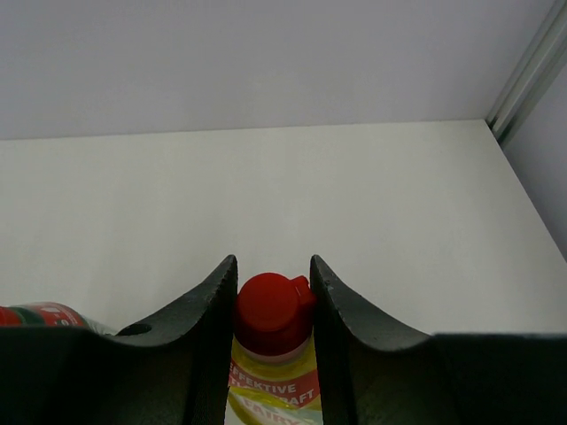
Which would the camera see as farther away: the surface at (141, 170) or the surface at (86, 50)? surface at (141, 170)
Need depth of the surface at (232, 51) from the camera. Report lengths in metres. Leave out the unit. 0.378
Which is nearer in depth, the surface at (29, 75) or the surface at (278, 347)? surface at (278, 347)
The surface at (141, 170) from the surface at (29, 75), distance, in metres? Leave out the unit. 0.156
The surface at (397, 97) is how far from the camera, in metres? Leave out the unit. 0.442
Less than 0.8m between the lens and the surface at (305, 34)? Yes.
